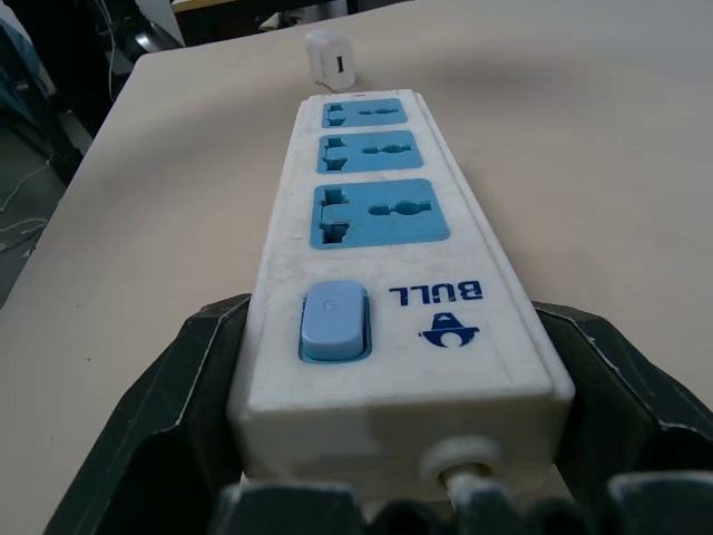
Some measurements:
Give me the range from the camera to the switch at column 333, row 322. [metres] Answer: 0.074
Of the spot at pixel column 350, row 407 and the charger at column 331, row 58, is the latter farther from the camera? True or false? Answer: True.
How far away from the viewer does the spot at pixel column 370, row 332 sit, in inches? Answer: 3.0
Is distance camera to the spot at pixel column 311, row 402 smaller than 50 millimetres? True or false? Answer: False.
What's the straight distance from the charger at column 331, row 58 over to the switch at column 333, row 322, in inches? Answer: 11.0
